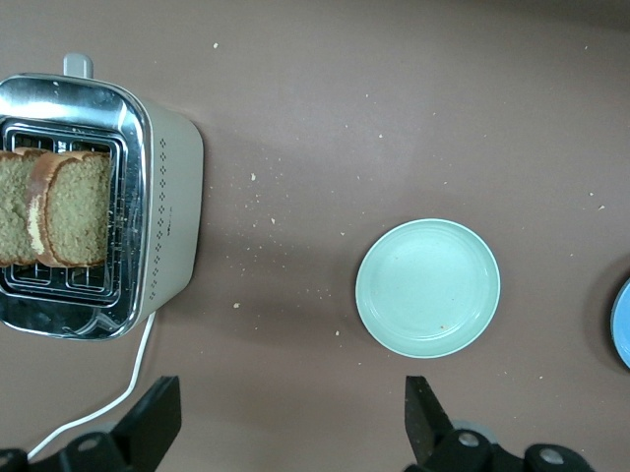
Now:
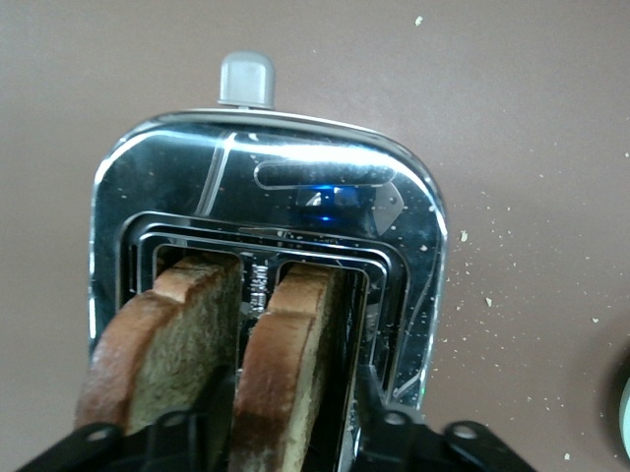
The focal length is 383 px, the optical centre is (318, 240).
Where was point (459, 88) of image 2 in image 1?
[242, 85]
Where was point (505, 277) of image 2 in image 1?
[282, 204]
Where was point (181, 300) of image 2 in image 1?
[22, 154]
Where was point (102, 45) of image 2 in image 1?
[24, 54]
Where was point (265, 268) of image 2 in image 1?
[64, 143]
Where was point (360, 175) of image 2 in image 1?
[102, 101]
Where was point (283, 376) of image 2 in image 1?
[48, 169]
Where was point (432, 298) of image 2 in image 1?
[138, 157]
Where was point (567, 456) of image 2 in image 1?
[338, 333]
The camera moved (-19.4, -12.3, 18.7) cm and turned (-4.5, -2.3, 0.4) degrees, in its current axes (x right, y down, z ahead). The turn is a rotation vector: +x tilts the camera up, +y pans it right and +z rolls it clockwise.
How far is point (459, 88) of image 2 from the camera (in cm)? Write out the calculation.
Same point in image 1: (242, 85)
Lens distortion: small
Without the rotation = (242, 85) rotated by (4.5, 2.3, -0.4) degrees = (254, 51)
Shift in x = 254 - 459 = -205 px
Pixels from centre = 254 - 318 = -64 px
Depth = (focal length * move right - pixels from centre * move ahead) / shift = (383 * (-19.4) - (-64) * 18.7) / (-205) = (-7430.2 - (-1196.8)) / (-205) = -6233.4 / (-205) = 30.4 cm
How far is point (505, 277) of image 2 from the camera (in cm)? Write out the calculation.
Same point in image 1: (282, 204)
Lens distortion: small
Without the rotation = (282, 204) rotated by (4.5, 2.3, -0.4) degrees = (297, 174)
Shift in x = 297 - 505 = -208 px
Pixels from centre = 297 - 318 = -21 px
Depth = (focal length * move right - pixels from centre * move ahead) / shift = (383 * (-19.4) - (-21) * 18.7) / (-208) = (-7430.2 - (-392.7)) / (-208) = -7037.5 / (-208) = 33.8 cm
